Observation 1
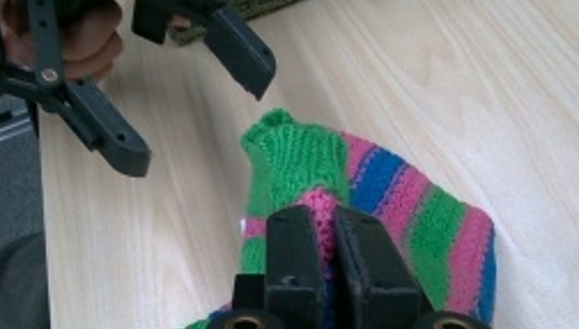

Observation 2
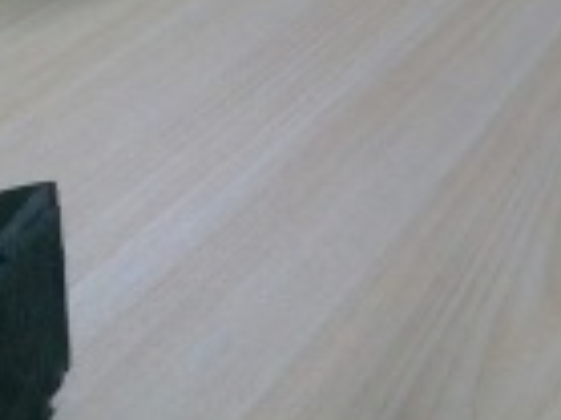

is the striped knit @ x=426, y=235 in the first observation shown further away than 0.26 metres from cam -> No.
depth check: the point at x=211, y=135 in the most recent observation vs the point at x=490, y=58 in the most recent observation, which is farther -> The point at x=490, y=58 in the most recent observation sits farther back.
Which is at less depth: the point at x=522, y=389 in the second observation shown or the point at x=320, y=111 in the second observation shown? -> The point at x=522, y=389 in the second observation shown is in front.
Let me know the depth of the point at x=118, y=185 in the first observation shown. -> Around 0.297 metres.
